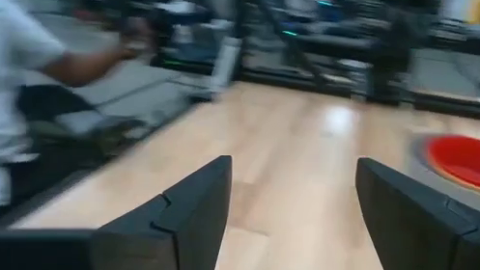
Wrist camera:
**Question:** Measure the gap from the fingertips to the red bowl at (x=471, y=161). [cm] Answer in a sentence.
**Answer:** Measured at the fingertips, my distance to the red bowl is 40.6 cm.

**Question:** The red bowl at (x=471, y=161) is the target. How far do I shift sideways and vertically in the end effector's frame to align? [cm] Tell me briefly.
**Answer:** You'd move 26.0 cm right and 15.1 cm down.

